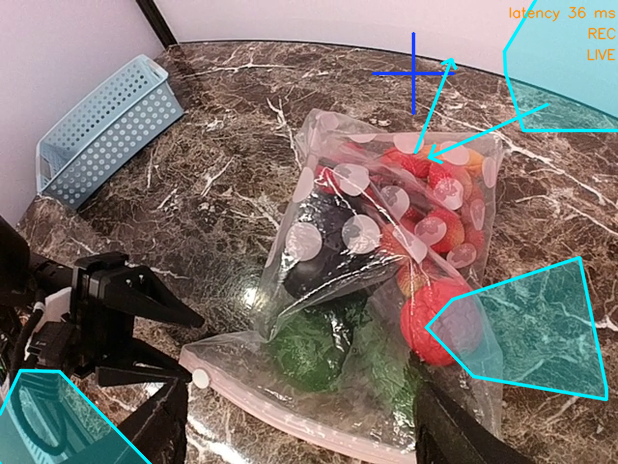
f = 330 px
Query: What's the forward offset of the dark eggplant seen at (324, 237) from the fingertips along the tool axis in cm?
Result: 13.9
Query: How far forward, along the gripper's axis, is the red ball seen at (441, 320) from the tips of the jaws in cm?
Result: 9.6
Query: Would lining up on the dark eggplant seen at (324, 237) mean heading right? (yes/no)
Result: Yes.
